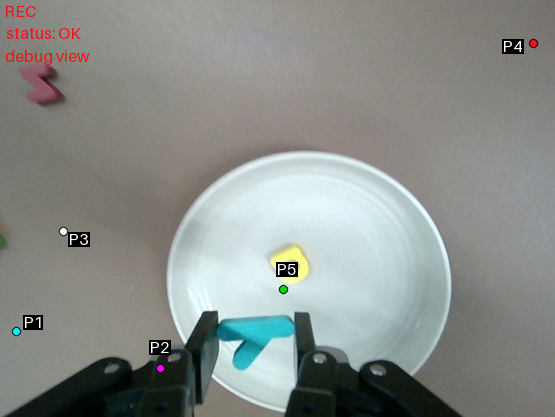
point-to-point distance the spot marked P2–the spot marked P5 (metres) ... 0.153
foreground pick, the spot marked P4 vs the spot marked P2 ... spot marked P2
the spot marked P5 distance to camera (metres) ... 0.258
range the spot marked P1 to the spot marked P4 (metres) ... 0.459
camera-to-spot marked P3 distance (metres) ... 0.270
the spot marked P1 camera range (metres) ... 0.294
